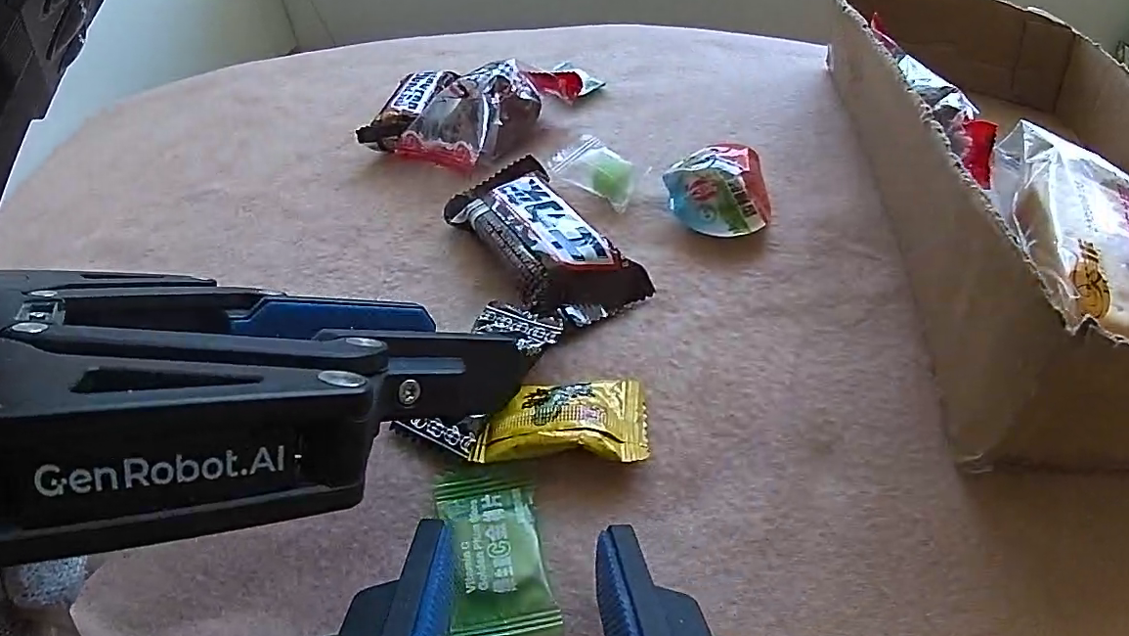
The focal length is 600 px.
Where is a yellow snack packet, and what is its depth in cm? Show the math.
Position in the image: (598, 417)
Endpoints: (487, 421), (646, 421)
Size in pixels = 646 − 487 = 159 px
True size ≈ 4.1 cm
Depth = focal length × true size / size in pixels = 600 × 4.1 / 159 = 15.5 cm
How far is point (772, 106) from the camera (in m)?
0.25
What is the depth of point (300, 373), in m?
0.08
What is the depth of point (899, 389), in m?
0.15
